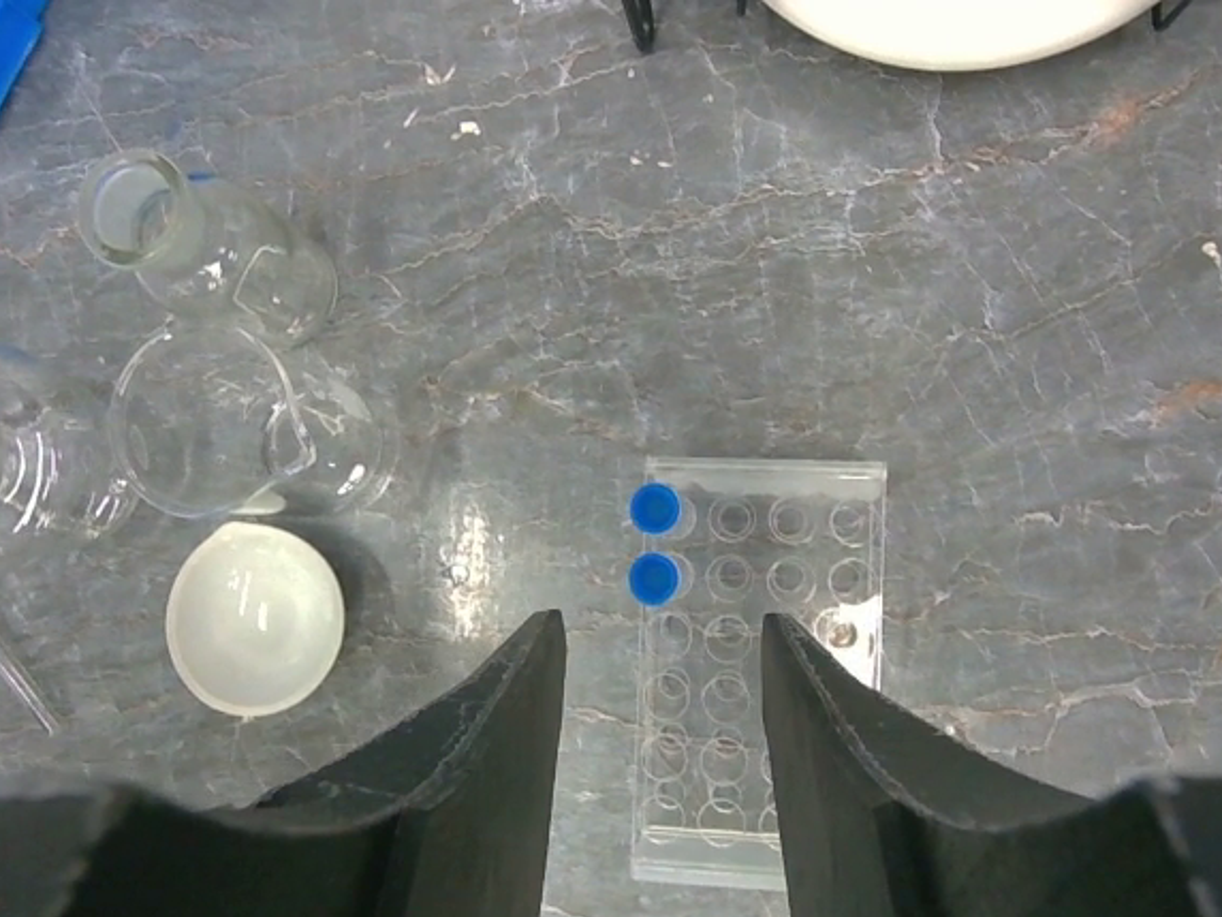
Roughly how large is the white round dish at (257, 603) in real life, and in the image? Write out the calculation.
True span: about 6.5 cm
Opposite edges: (211, 707), (296, 536)
Apparent span = sqrt((296 - 211)^2 + (707 - 536)^2) = 191 px
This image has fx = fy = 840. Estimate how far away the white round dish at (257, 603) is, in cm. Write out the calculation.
Depth = focal length * true span / apparent span = 840 * 6.5 / 191 = 28.6 cm
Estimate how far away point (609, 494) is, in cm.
29.8
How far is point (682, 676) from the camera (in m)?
0.29
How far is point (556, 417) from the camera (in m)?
0.30
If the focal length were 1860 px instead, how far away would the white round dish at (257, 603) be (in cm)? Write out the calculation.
Depth = focal length * true span / apparent span = 1860 * 6.5 / 191 = 63.3 cm
